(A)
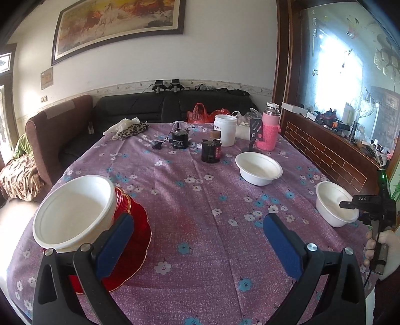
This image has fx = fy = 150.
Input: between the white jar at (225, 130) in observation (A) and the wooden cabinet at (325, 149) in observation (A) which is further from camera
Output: wooden cabinet
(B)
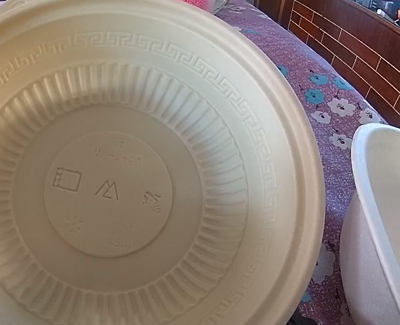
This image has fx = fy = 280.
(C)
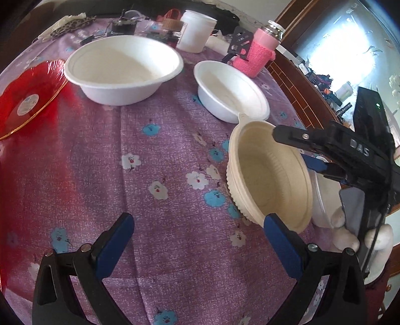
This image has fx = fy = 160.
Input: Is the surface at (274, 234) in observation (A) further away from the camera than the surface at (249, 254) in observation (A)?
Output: no
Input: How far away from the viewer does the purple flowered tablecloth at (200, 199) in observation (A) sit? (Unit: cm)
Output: 32.8
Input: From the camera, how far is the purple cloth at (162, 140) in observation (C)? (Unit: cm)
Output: 16.4
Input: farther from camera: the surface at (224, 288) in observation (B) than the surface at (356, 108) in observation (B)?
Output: no
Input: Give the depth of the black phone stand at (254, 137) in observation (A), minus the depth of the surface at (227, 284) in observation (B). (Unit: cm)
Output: 43.0
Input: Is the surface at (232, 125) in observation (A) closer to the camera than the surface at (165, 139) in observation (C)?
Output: no
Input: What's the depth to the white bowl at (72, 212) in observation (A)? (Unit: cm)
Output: 18.4
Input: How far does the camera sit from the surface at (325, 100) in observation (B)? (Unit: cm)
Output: 24.6
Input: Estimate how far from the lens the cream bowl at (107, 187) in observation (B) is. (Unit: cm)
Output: 8.9
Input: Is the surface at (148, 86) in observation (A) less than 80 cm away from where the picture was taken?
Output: no
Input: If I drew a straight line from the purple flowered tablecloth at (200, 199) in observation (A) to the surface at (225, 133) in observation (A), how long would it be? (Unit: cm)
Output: 29.8
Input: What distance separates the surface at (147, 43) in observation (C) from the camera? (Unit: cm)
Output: 17.2
